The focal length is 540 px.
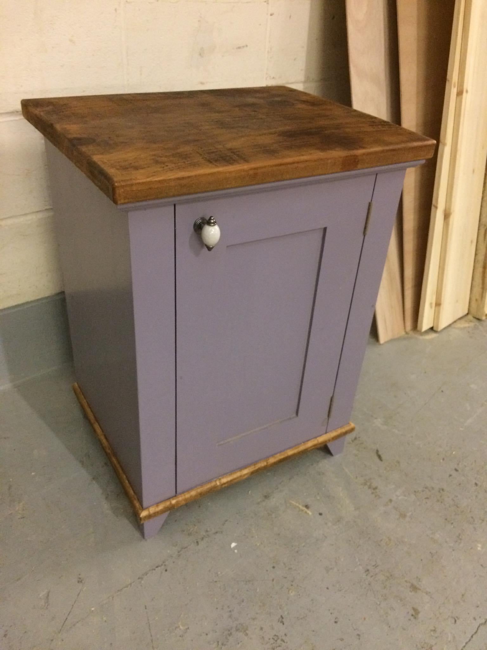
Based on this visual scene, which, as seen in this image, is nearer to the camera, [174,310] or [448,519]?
[174,310]

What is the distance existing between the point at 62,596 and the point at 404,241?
139cm

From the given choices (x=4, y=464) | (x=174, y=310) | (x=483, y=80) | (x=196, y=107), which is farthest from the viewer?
(x=483, y=80)

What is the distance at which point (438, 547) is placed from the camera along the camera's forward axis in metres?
1.22

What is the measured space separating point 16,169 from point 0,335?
1.47 ft

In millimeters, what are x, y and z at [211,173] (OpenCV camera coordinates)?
(-47, -220, 786)

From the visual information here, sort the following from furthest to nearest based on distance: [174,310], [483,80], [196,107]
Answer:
[483,80], [196,107], [174,310]

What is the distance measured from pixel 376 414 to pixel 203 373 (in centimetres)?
74

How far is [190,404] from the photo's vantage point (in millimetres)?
1049

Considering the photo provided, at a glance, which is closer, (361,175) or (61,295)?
(361,175)

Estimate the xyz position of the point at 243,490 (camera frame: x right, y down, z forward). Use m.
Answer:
(0.00, 0.40, 1.31)

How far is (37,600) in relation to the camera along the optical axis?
1053 mm

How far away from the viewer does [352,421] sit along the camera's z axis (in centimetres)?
155

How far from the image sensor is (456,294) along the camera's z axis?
195cm

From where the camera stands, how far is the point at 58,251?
1414 mm

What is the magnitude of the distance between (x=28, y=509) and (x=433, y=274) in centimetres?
142

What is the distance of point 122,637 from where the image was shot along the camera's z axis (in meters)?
1.01

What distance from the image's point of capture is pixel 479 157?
1752mm

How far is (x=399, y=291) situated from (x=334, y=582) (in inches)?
40.7

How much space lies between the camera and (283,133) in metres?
0.98

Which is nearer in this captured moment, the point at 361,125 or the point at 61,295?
the point at 361,125

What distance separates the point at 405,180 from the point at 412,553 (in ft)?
3.52

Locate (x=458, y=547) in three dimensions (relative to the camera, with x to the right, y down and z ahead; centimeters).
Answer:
(48, 50, 122)
